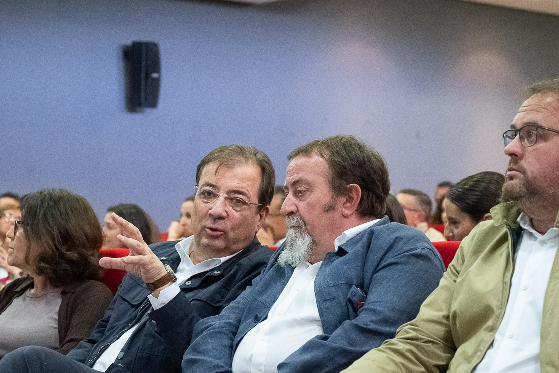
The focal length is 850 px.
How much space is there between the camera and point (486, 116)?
973 centimetres

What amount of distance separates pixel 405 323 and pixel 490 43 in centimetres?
835

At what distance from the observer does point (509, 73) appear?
9.85 metres

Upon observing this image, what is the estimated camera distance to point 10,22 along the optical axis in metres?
7.01

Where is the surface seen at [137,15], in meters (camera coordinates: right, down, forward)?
(-1.27, -1.53, 7.63)

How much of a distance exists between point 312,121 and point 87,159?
2401 mm

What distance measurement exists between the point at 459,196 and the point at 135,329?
1351 millimetres

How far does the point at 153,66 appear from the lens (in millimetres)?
7524

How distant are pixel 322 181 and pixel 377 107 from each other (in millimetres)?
7061

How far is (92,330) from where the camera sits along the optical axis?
239 centimetres

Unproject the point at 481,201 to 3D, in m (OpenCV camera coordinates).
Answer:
(0.69, 0.05, 2.96)

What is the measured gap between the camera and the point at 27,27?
7.07 metres

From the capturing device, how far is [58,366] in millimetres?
1847

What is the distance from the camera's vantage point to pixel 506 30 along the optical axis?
975 cm

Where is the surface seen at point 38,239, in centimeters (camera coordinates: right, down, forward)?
(-71, 16, 248)

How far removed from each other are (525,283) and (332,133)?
7089 mm

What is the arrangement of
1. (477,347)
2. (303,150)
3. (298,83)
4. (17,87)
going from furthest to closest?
1. (298,83)
2. (17,87)
3. (303,150)
4. (477,347)

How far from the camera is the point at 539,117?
1.72 metres

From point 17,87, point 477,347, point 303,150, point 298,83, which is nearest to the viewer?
point 477,347

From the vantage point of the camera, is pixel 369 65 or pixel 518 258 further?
pixel 369 65

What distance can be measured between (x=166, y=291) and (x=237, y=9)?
6.45 metres

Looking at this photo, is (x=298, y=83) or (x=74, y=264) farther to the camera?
(x=298, y=83)
